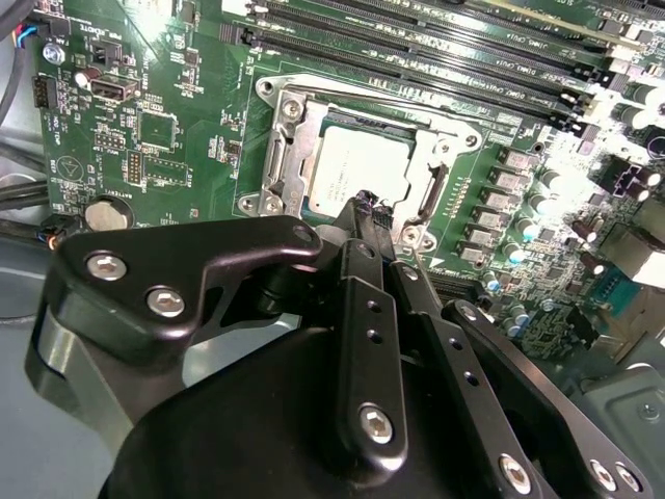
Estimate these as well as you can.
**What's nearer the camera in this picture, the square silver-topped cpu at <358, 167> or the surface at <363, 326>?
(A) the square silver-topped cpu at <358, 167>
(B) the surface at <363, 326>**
(B) the surface at <363, 326>

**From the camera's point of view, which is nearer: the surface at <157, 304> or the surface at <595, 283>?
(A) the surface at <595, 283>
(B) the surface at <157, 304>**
(B) the surface at <157, 304>

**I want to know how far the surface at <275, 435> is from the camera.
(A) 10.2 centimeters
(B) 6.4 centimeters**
(B) 6.4 centimeters

